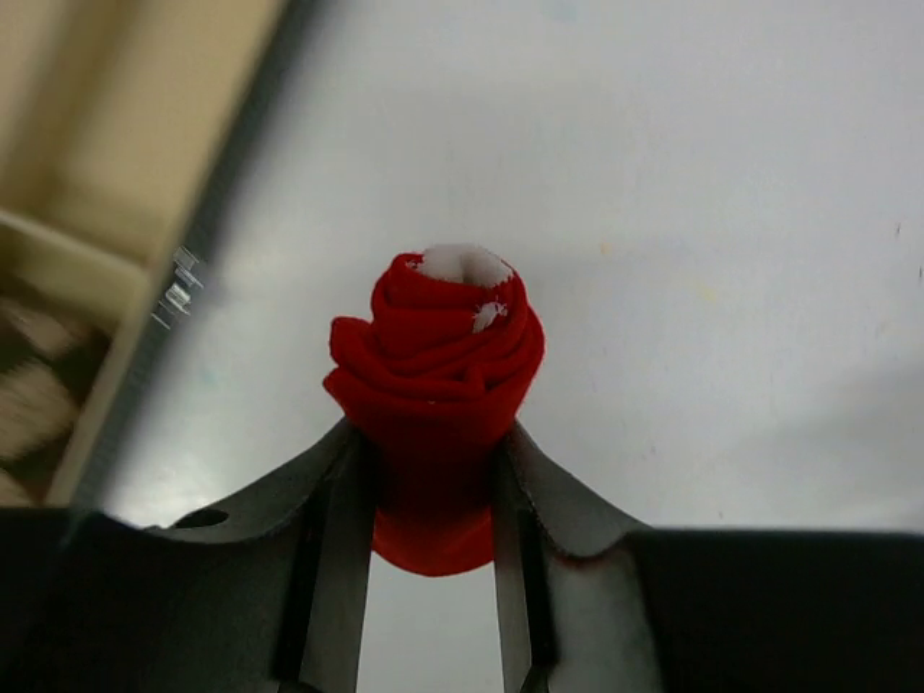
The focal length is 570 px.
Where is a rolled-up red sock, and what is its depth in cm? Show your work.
Pixel: (430, 378)
Endpoints: (325, 379), (509, 426)
Apparent span = √((509 - 325)² + (426 - 379)²) = 190 px
True span ≈ 4.0 cm
Depth = focal length · true span / apparent span = 570 · 4.0 / 190 = 12.0 cm
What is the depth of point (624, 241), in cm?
29.8
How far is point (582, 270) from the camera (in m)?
0.293
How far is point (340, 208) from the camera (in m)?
0.254
